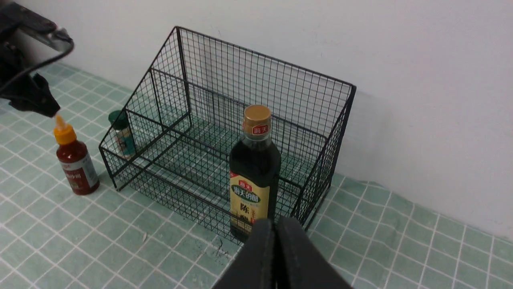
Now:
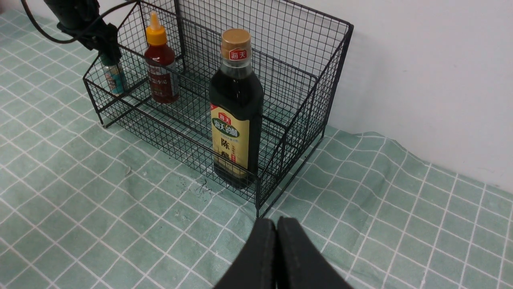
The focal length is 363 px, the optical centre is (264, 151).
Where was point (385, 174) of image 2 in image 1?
[395, 226]
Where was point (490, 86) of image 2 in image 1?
[491, 140]
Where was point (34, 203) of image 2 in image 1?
[51, 275]
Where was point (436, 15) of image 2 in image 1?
[435, 77]
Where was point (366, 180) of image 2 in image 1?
[377, 234]
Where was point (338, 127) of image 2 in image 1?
[344, 174]
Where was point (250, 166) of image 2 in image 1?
hidden
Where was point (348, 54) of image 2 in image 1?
[352, 111]
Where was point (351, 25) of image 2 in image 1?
[354, 86]
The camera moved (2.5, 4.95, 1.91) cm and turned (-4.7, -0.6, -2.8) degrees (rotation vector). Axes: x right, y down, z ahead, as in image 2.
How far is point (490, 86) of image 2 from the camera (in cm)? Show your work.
Match in image 1: (491, 140)
Lens distortion: small
Corrected for the turn = (491, 140) rotated by (4.7, 0.6, 2.8) degrees = (498, 121)
Parallax in y = 121 − 86 = 35 px
Pixels from centre = 121 − 151 = -30 px
Depth = (focal length × move down − pixels from centre × move ahead) ÷ parallax = (363 × 4.95 − (-30) × 1.91) ÷ 35 = (1796.85 − (-57.3)) ÷ 35 = 1854.15 ÷ 35 = 53.0 cm
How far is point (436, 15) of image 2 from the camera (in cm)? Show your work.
Match in image 1: (435, 77)
Lens distortion: small
Corrected for the turn = (435, 77) rotated by (4.7, 0.6, 2.8) degrees = (447, 54)
Parallax in y = 54 − 15 = 39 px
Pixels from centre = 54 − 151 = -97 px
Depth = (focal length × move down − pixels from centre × move ahead) ÷ parallax = (363 × 4.95 − (-97) × 1.91) ÷ 39 = (1796.85 − (-185.27)) ÷ 39 = 1982.12 ÷ 39 = 50.8 cm
